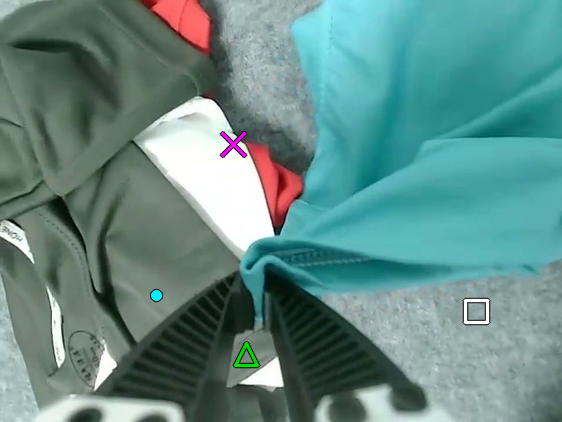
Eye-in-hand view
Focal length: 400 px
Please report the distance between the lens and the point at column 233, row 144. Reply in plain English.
The depth of the point at column 233, row 144 is 17 centimetres.
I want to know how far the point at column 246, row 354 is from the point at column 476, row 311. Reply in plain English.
The point at column 246, row 354 and the point at column 476, row 311 sit about 10 centimetres from each other.
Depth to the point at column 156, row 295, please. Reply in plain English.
In camera coordinates, the point at column 156, row 295 has a depth of 17 centimetres.
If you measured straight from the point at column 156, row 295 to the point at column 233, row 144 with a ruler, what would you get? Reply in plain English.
The point at column 156, row 295 and the point at column 233, row 144 are 7 centimetres apart.
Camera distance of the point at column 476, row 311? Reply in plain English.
The camera is separated from the point at column 476, row 311 by 18 centimetres.
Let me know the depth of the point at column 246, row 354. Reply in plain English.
Looking through the camera, the point at column 246, row 354 is about 16 centimetres away.
